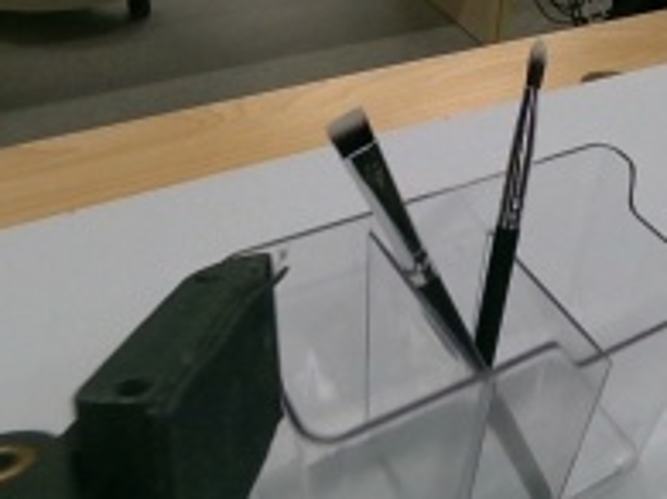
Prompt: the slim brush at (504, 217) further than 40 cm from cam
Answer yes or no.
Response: no

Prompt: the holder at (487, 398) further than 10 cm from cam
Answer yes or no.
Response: yes

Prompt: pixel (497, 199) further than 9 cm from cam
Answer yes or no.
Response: yes

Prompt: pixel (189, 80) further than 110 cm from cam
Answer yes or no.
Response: yes

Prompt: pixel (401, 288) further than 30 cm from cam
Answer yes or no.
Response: no

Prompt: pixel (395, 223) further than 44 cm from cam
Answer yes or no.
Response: no

